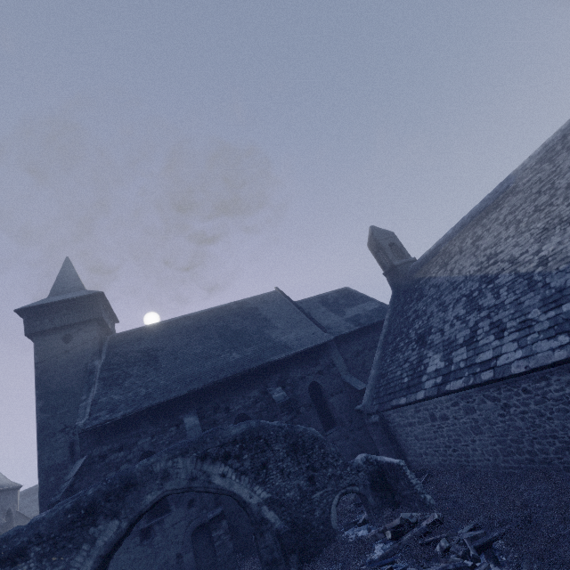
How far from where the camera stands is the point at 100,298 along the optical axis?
18.2 meters

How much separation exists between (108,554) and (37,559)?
1752 millimetres

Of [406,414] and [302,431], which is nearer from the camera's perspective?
[302,431]

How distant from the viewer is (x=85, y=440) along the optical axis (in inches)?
487

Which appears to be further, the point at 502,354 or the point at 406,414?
the point at 406,414

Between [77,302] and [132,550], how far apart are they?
13.2 m

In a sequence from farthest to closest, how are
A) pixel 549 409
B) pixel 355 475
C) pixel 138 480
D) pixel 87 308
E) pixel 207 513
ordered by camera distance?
pixel 87 308 > pixel 207 513 > pixel 355 475 > pixel 138 480 > pixel 549 409

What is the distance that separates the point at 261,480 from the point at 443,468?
6892 mm

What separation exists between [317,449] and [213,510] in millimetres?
5129

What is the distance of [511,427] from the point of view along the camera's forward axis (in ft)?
26.5

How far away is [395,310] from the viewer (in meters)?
16.8

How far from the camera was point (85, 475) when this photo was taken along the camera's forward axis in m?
11.5

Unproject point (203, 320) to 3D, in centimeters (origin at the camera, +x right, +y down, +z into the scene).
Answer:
(-571, 246, 1997)

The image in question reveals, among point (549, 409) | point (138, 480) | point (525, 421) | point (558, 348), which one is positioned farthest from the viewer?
point (138, 480)

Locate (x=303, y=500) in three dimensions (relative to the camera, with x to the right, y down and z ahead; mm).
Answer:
(594, 7028, 9273)

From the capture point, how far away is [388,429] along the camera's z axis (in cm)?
1307

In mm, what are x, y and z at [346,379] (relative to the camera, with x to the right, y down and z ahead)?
(3526, 5403, 16234)

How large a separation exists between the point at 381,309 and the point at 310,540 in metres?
14.9

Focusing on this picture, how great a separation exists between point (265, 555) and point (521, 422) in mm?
8265

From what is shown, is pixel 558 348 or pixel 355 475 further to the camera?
pixel 355 475

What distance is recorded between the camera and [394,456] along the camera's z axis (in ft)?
41.6

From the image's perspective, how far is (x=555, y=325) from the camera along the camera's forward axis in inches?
276

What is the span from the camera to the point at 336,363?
1695cm
